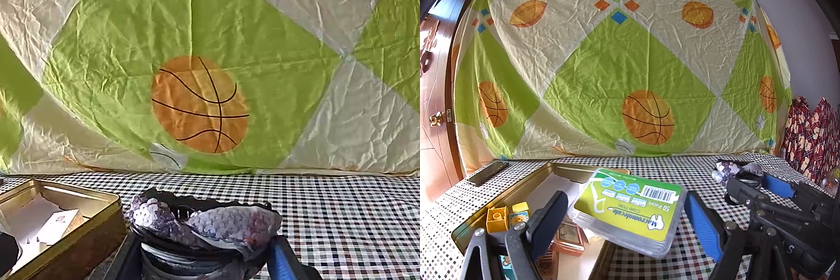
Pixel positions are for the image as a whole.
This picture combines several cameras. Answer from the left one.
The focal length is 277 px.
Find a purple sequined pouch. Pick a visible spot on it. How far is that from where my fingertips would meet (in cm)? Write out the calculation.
Where the fingertips would meet: pixel (206, 245), depth ≈ 12.9 cm
Purple sequined pouch: pixel (205, 224), depth ≈ 11.1 cm
Ahead = object depth - fingertip depth = 11.1 - 12.9 = -1.8 cm
Right of the fingertips ≈ 0.0 cm
Down from the fingertips ≈ -1.4 cm
Straight-line distance = sqrt(ahead^2 + right^2 + down^2) = sqrt((-1.8)^2 + 0.0^2 + (-1.4)^2) = 2.3 cm
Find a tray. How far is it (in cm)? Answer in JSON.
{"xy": [75, 242], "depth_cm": 23.5}
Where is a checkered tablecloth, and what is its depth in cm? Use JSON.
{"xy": [381, 242], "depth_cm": 26.3}
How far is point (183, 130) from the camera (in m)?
0.440
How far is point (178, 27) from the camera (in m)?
0.384
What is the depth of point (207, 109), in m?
0.423
